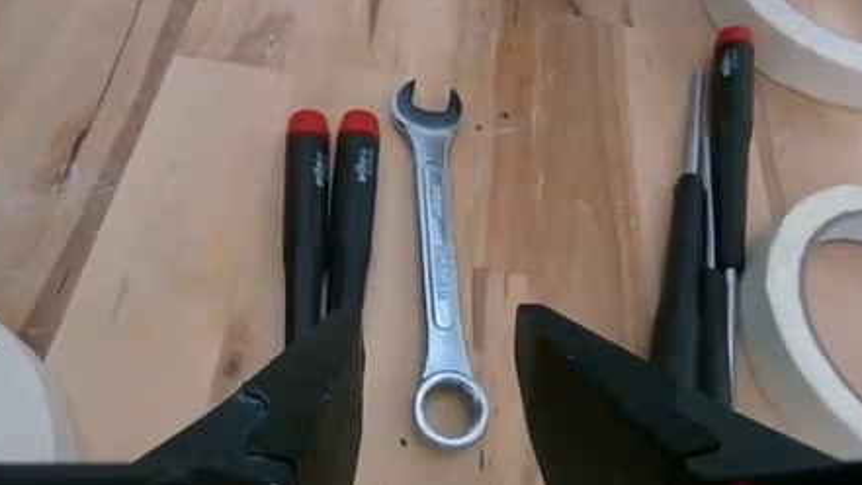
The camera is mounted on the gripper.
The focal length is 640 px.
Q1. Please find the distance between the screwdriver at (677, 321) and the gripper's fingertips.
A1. 111mm.

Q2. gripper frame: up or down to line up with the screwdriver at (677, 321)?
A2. Down.

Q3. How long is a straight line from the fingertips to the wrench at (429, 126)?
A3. 126mm.

